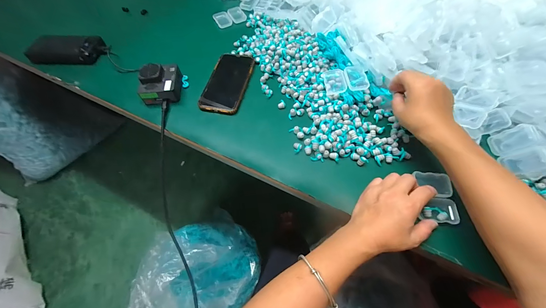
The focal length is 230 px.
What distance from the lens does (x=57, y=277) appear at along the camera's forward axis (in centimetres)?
94.6

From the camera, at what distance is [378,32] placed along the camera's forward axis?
0.458m

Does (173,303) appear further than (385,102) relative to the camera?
Yes

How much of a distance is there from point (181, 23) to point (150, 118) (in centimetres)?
30.0

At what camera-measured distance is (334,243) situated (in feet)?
0.995

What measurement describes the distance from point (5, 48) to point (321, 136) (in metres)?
1.687

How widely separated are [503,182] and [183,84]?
527 millimetres

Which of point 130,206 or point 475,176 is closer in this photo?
point 475,176

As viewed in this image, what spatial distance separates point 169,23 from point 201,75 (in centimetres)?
20.8

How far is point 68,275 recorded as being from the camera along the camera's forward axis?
976mm

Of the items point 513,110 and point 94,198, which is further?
point 94,198

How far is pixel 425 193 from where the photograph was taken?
314 mm

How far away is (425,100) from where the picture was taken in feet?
1.072

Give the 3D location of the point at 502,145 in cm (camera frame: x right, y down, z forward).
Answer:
(39.2, -1.5, 39.8)

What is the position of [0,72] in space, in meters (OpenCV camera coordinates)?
(-1.151, -0.342, 0.985)

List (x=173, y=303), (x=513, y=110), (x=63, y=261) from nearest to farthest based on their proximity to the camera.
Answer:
(x=513, y=110), (x=173, y=303), (x=63, y=261)

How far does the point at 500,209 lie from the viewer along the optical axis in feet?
0.824

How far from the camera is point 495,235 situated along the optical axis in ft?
0.832

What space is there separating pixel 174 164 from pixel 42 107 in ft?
1.908

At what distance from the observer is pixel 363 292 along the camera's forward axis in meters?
0.683

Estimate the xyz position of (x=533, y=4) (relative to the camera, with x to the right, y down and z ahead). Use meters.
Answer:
(0.522, -0.298, 0.467)

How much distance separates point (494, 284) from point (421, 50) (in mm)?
398

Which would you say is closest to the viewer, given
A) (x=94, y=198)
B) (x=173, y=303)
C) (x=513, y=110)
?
(x=513, y=110)
